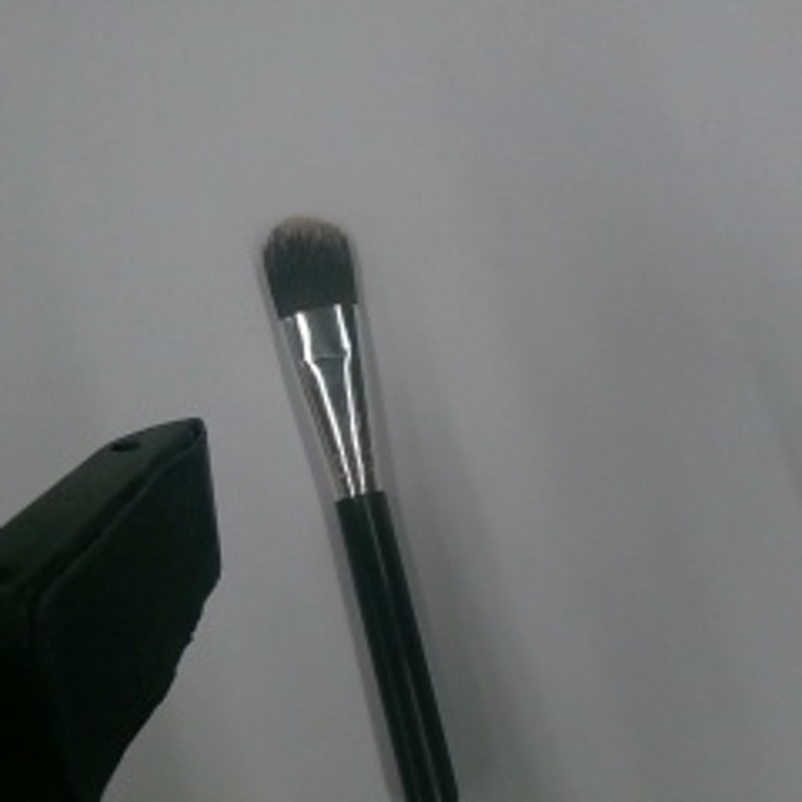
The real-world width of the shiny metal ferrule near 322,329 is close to 1.4 cm.
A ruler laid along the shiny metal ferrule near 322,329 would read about 4.6 cm.
